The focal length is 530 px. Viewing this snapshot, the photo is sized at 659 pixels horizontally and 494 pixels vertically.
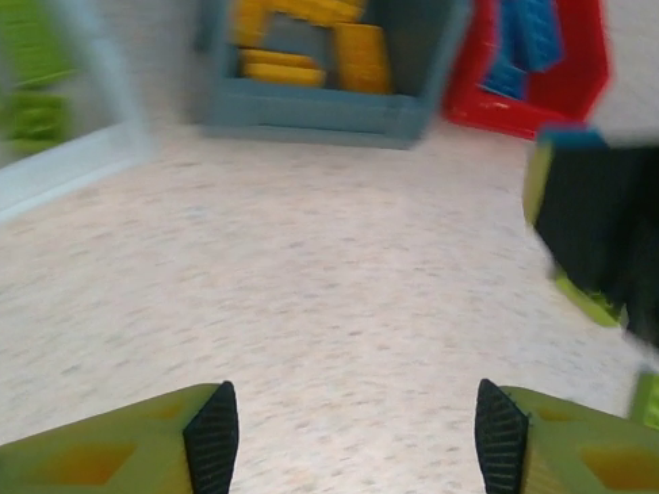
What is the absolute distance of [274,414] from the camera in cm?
34.5

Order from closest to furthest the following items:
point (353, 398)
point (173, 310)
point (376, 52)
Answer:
point (173, 310), point (353, 398), point (376, 52)

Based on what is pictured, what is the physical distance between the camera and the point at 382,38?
0.404 m

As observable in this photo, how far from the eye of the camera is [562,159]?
190mm

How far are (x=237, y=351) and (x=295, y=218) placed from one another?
3.85 inches

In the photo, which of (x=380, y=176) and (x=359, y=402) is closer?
(x=359, y=402)

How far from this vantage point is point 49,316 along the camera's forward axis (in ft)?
1.023

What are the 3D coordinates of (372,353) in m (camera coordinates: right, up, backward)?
(0.031, -0.075, -0.375)

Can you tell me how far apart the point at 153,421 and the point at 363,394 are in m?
0.305

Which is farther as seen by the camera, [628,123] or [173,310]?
[628,123]

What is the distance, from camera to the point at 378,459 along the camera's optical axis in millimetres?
362

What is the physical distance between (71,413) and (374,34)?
32.5cm

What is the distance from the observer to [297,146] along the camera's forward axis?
0.383m

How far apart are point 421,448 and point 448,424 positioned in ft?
0.090

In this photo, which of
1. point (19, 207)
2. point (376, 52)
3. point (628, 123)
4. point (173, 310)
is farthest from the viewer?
point (628, 123)

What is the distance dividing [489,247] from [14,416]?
1.117 feet

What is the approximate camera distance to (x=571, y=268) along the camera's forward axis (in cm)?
19.3

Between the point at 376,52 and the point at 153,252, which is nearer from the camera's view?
the point at 153,252

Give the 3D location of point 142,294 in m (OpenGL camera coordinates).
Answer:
(-0.115, -0.029, -0.331)

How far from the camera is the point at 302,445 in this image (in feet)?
1.139

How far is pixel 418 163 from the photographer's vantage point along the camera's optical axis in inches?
16.37

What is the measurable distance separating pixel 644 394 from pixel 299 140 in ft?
1.173

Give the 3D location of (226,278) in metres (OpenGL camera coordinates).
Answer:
(-0.067, -0.020, -0.349)
